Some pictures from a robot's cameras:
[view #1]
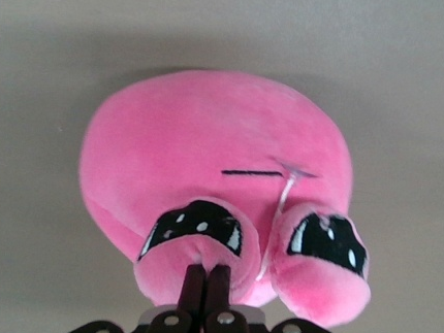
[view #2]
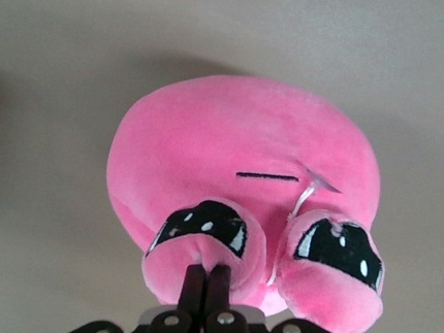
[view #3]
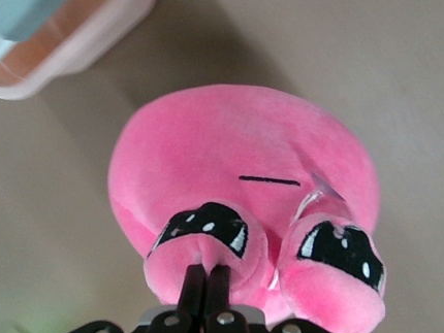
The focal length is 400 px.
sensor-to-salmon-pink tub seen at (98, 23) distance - 0.395 m.
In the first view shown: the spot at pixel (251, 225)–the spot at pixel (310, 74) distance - 0.191 m.
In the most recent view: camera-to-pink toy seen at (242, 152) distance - 0.209 m.
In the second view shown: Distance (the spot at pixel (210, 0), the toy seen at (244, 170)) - 0.251 m.
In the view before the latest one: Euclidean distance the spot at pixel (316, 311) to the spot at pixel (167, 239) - 0.067 m.
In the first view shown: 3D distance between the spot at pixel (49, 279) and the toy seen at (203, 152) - 0.260 m.
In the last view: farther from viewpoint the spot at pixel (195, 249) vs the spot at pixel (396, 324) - The spot at pixel (396, 324).
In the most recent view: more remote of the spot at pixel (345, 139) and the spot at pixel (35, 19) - The spot at pixel (35, 19).
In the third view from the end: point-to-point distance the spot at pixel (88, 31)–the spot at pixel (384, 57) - 0.246 m.
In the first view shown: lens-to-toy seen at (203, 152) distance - 0.243 m.
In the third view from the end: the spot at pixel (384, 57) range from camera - 0.322 m.
